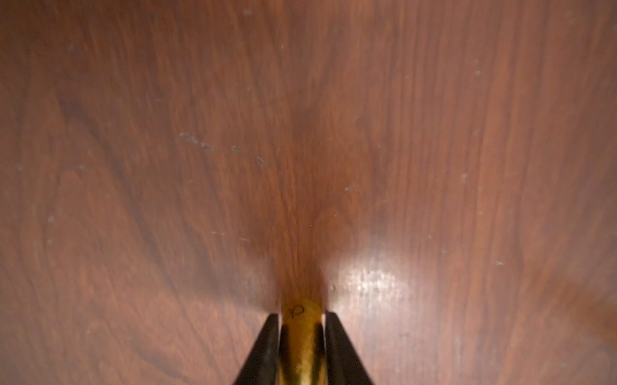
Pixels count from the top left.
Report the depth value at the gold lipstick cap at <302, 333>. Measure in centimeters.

8.1 centimetres

